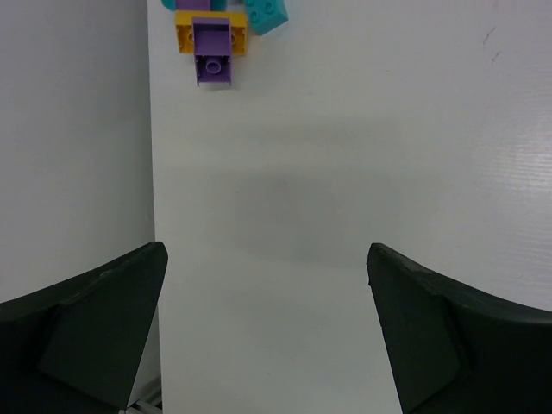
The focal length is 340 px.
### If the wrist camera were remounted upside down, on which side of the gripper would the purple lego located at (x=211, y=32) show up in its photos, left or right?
right

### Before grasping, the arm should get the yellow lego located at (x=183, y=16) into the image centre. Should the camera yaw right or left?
left

